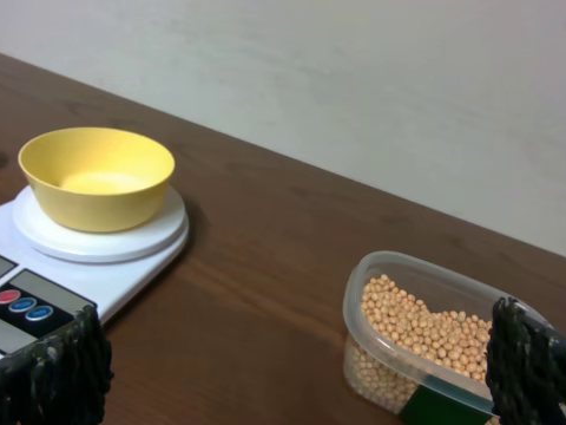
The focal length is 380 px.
If this photo were printed on thin paper and viewed from the back against a light, which side would the white scale @ (13, 270) be on, left or right?
A. left
B. right
Answer:
B. right
Suppose the picture is shown in a mirror. Does the white scale @ (13, 270) then appear on the left?
A. no
B. yes
Answer:
A. no
